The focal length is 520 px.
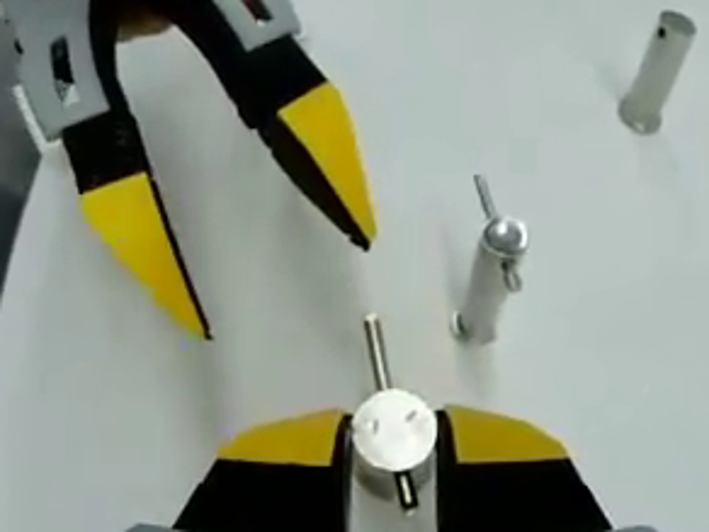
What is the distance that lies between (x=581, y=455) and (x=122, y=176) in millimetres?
172

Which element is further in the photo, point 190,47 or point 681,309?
point 190,47

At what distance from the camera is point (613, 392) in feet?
0.563

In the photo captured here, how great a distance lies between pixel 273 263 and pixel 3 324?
0.439 feet

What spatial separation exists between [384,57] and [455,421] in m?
0.219

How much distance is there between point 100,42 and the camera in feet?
0.447

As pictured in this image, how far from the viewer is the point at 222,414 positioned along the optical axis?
0.179 m

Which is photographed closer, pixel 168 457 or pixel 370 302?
pixel 168 457

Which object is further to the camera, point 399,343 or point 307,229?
point 307,229

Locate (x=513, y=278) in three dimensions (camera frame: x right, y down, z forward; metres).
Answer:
(0.044, 0.004, 0.138)

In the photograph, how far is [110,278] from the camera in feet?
0.685

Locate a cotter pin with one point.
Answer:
(377, 353)

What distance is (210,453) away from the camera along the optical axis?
0.562 ft

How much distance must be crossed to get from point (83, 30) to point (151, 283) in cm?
8.1

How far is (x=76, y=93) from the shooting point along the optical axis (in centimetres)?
12.7

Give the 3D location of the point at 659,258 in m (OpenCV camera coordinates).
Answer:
(0.132, 0.001, 0.197)

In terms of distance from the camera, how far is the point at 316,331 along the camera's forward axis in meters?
0.193

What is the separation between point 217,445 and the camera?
0.172 metres
